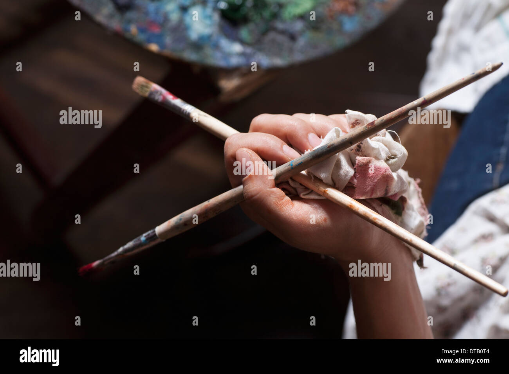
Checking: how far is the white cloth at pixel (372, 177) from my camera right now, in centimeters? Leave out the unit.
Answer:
42.1
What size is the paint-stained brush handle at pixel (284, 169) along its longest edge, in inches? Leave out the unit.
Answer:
11.8
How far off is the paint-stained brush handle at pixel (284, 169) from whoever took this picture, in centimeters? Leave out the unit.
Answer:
42.7
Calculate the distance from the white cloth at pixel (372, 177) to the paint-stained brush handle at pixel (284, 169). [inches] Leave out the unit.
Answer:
2.2
